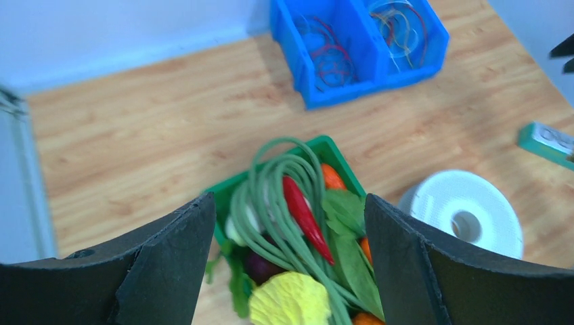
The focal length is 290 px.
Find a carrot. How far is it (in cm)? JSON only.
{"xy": [334, 182], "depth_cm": 49.8}
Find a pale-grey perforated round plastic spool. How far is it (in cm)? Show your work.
Position in the image: (455, 201)
Edge pixels: (418, 184), (521, 231)
Span in pixels = √((521 − 418)² + (231 − 184)²) = 113 px
Real span ≈ 19.3 cm
Distance from the camera = focal length × real span / span in pixels = 290 × 19.3 / 113 = 49.5 cm
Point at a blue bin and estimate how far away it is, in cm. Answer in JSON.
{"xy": [317, 26], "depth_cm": 66.4}
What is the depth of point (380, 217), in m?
0.124
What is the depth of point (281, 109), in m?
0.594
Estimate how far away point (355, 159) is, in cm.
57.7
